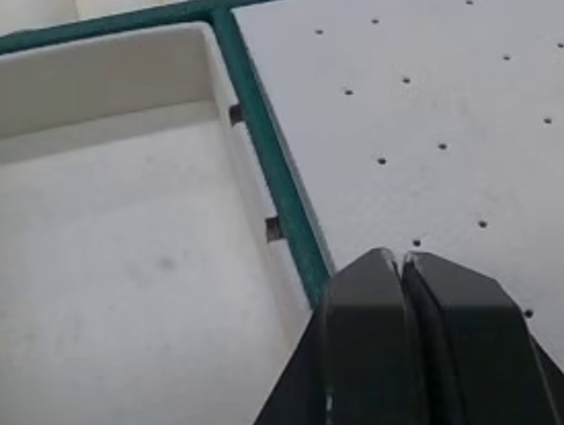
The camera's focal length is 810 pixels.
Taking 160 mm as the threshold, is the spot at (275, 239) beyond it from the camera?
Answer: no
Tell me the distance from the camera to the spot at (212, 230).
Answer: Depth: 126 mm.
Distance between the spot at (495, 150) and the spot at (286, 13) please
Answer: Just about 41 mm.
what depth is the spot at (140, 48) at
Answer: That's 130 mm.
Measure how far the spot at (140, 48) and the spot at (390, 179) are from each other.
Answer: Somewhere around 46 mm.
